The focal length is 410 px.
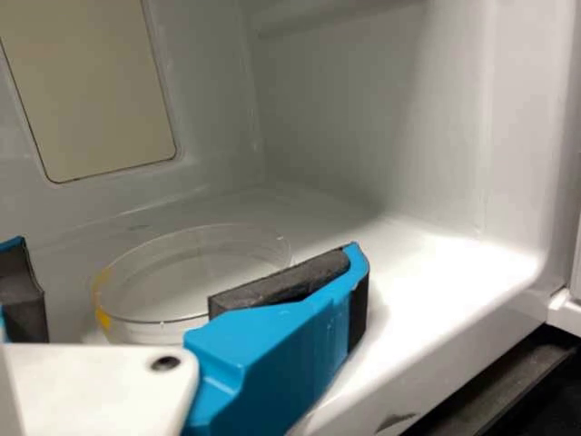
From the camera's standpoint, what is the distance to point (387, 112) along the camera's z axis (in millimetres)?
211

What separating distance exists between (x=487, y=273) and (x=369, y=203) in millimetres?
86

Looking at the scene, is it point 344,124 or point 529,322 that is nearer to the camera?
point 529,322

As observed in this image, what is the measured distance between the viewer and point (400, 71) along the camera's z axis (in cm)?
19.7

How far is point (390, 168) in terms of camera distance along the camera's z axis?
0.716ft

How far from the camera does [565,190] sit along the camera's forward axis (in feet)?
0.508

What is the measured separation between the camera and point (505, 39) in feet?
0.505

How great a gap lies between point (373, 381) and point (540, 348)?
9.8 cm

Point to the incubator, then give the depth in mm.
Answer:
(408, 136), 203 mm

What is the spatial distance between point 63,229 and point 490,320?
0.236 meters

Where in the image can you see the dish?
(173, 282)

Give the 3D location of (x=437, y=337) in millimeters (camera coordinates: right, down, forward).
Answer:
(49, 40, 135)

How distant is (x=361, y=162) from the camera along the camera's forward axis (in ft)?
0.774

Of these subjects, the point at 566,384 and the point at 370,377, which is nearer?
the point at 370,377

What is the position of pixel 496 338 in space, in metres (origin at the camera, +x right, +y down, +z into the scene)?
(0.078, 0.047, 0.154)

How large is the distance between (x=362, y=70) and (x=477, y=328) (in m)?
0.139

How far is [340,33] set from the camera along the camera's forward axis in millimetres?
222

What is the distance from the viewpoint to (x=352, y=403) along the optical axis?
0.379 feet
